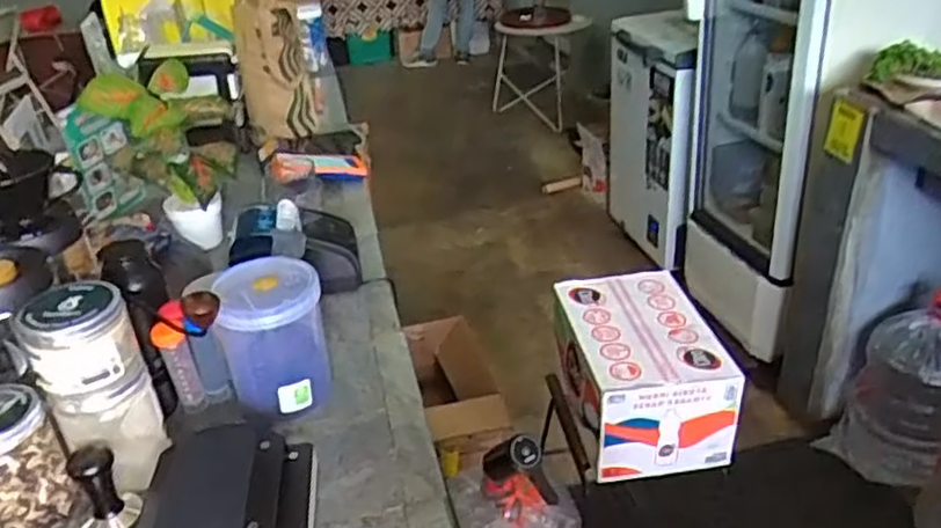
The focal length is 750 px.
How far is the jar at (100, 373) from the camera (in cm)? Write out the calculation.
Opposite edges: (58, 285), (127, 491)
Real span ≈ 21.9 cm
Span in pixels = √((127 - 58)² + (491 - 285)²) = 217 px
Depth = focal length · real span / span in pixels = 750 · 21.9 / 217 = 75.7 cm
